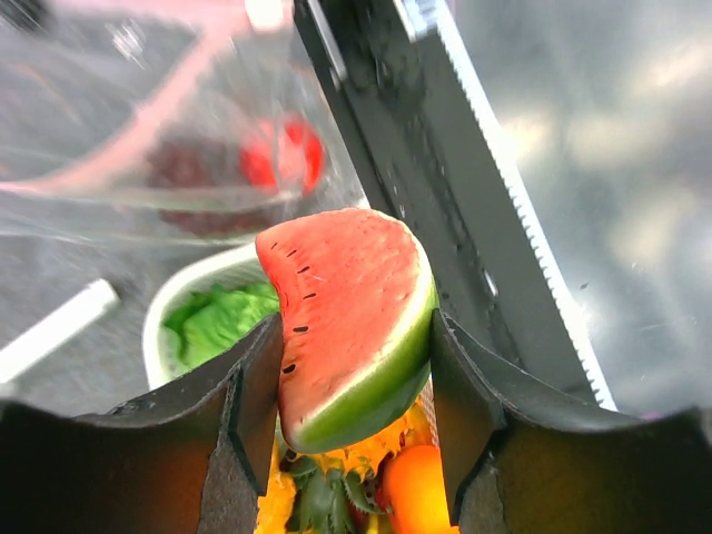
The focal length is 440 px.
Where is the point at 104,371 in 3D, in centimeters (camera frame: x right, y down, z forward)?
(-28.1, 11.1, 47.0)

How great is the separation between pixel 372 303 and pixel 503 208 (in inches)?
13.11

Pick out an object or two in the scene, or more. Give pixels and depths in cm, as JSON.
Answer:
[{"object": "watermelon slice", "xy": [346, 299], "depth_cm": 14.6}]

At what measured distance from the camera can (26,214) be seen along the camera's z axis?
0.480 metres

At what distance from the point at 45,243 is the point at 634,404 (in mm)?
642

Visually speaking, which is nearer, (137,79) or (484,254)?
(484,254)

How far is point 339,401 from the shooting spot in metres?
0.118

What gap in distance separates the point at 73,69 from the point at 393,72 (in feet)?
1.158

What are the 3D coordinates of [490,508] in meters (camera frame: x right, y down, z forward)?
(0.018, 0.034, 0.060)

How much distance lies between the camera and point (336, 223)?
0.188 meters

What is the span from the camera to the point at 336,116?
45.6cm

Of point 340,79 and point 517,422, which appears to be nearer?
point 517,422

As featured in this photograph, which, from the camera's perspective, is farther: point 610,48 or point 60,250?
point 60,250

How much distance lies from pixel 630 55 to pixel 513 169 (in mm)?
162

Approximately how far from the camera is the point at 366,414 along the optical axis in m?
0.126

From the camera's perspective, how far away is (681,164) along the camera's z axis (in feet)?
1.390

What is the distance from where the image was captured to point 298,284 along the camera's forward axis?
6.36 inches

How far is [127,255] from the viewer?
0.469 metres
